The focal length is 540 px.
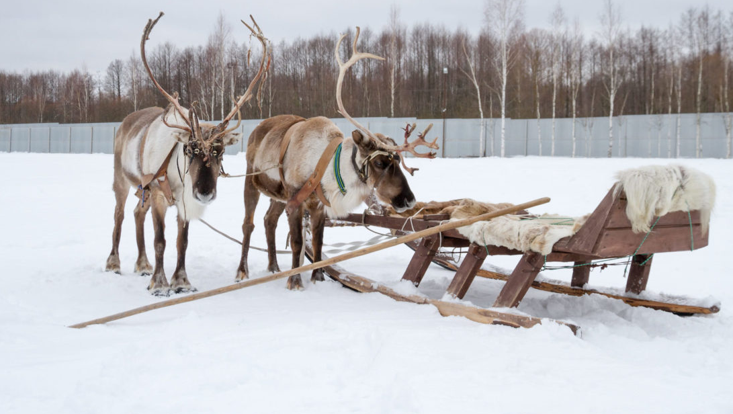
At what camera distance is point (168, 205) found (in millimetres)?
5123

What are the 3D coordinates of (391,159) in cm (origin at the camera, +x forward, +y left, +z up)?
(460, -21, 40)

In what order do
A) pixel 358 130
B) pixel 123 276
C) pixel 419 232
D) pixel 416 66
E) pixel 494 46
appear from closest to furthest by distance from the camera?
pixel 419 232 → pixel 358 130 → pixel 123 276 → pixel 494 46 → pixel 416 66

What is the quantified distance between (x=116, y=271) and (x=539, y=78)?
108 ft

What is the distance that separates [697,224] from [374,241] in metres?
2.45

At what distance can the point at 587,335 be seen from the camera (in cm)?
336

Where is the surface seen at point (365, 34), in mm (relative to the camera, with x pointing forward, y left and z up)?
(40467, 53, 12907)

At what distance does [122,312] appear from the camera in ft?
11.9

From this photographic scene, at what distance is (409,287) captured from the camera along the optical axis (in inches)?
173

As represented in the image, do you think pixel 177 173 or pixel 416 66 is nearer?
pixel 177 173

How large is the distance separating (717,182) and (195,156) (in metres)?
12.1

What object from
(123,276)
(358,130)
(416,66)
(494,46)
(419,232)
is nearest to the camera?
(419,232)

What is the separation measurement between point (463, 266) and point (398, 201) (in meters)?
0.83

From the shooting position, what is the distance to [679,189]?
320cm

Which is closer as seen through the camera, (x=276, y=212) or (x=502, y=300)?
(x=502, y=300)

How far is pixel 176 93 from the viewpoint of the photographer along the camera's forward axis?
509 cm

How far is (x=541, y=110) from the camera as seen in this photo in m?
36.3

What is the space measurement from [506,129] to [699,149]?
1008 cm

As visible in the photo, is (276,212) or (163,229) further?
(276,212)

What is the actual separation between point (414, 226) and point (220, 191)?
9.82 meters

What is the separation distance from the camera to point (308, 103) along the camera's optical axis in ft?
118

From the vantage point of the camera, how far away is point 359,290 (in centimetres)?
466

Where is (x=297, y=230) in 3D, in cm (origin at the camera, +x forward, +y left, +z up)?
(510, 65, -22)
